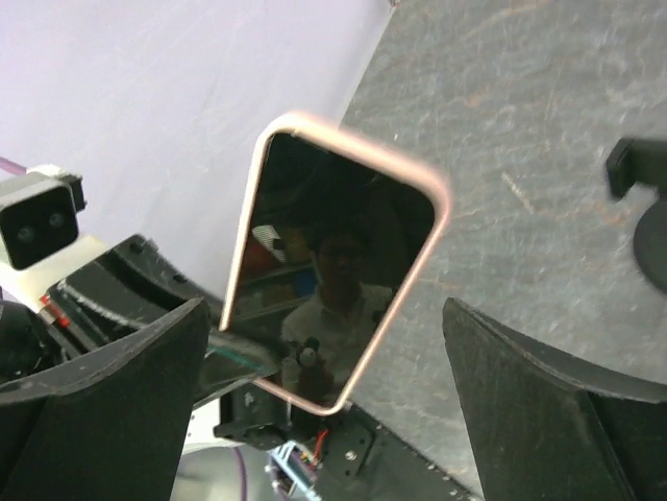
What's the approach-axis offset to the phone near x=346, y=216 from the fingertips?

Approximately 2.8 centimetres

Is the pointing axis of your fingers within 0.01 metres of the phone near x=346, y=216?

No

